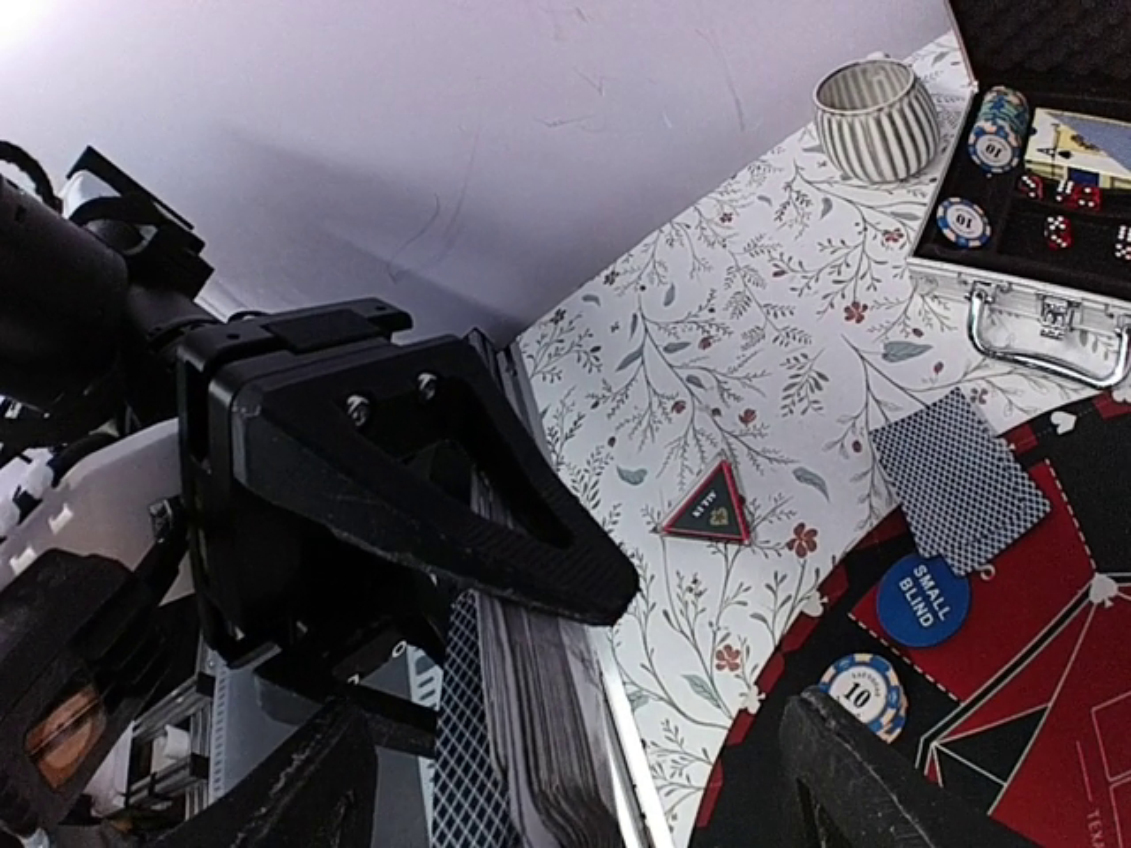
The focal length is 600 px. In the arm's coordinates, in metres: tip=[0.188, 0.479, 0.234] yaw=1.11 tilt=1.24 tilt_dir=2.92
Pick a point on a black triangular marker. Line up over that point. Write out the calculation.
Black triangular marker: at (713, 516)
Spot straight below the gripper: (576, 727)
Gap right in the image ≈ -0.046 m, ignoring height (the point only appears right of the landing spot because of the viewpoint)
Gap up in the image ≈ 0.168 m
Image right, in the arm's axes = (cos(yaw), sin(yaw)) = (cos(1.11), sin(1.11)) = (0.445, 0.896)
Image up, in the arm's axes = (-sin(yaw), cos(yaw)) = (-0.896, 0.445)
Move = gap right × image right + gap up × image up = -0.046 × (0.445, 0.896) + 0.168 × (-0.896, 0.445) = (-0.171, 0.034) m
Goal = tip + move = (0.188, 0.479) + (-0.171, 0.034) = (0.017, 0.513) m
Length of the move = √((-0.171)² + 0.034²) = 0.174 m
Lined up before the move (within 0.02 m)? 0.174 ≥ 0.02, so no
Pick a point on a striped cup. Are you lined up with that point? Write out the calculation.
Striped cup: at (877, 119)
Spot straight below the gripper: (576, 727)
Gap right in the image ≈ 0.169 m
Gap up in the image ≈ 0.368 m
Image right, in the arm's axes = (cos(yaw), sin(yaw)) = (cos(1.11), sin(1.11)) = (0.445, 0.896)
Image up, in the arm's axes = (-sin(yaw), cos(yaw)) = (-0.896, 0.445)
Move = gap right × image right + gap up × image up = 0.169 × (0.445, 0.896) + 0.368 × (-0.896, 0.445) = (-0.255, 0.315) m
Goal = tip + move = (0.188, 0.479) + (-0.255, 0.315) = (-0.067, 0.794) m
Length of the move = √((-0.255)² + 0.315²) = 0.405 m
Lined up (within 0.02 m)? 0.405 ≥ 0.02, so no
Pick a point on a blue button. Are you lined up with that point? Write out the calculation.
Blue button: at (921, 599)
Spot straight below the gripper: (576, 727)
Gap right in the image ≈ 0.057 m
Gap up in the image ≈ 0.075 m
Image right, in the arm's axes = (cos(yaw), sin(yaw)) = (cos(1.11), sin(1.11)) = (0.445, 0.896)
Image up, in the arm's axes = (-sin(yaw), cos(yaw)) = (-0.896, 0.445)
Move = gap right × image right + gap up × image up = 0.057 × (0.445, 0.896) + 0.075 × (-0.896, 0.445) = (-0.042, 0.084) m
Goal = tip + move = (0.188, 0.479) + (-0.042, 0.084) = (0.146, 0.563) m
Length of the move = √((-0.042)² + 0.084²) = 0.094 m
Lined up (within 0.02 m)? 0.094 ≥ 0.02, so no
